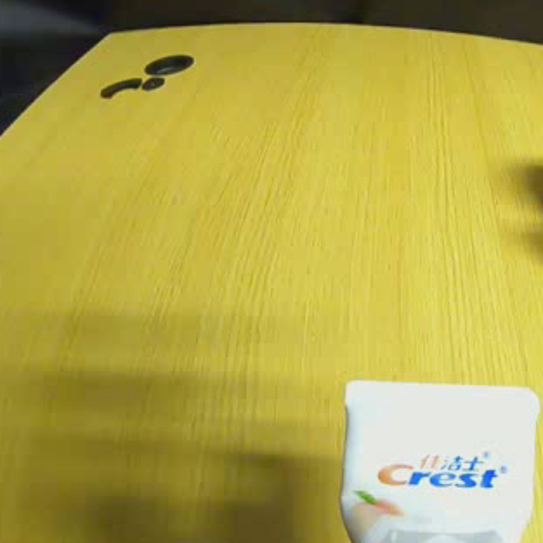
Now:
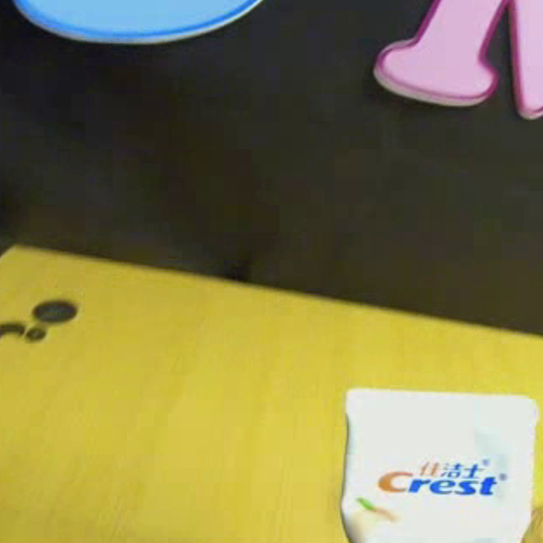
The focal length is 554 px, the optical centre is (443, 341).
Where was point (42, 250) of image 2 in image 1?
[143, 29]
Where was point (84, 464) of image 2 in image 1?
[231, 184]
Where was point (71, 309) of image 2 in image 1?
[187, 61]
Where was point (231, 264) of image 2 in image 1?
[346, 12]
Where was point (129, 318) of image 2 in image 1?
[248, 63]
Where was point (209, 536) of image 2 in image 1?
[378, 232]
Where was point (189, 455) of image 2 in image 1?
[344, 165]
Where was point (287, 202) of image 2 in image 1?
out of view
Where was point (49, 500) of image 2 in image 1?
[196, 221]
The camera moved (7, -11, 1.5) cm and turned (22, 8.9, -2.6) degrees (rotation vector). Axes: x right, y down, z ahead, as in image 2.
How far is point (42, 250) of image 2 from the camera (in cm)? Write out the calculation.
Match in image 1: (143, 29)
Lens distortion: too large to triangulate
Depth ≈ 58.5 cm
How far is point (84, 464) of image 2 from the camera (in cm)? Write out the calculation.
Match in image 1: (231, 184)
Lens distortion: too large to triangulate
Depth ≈ 38.1 cm
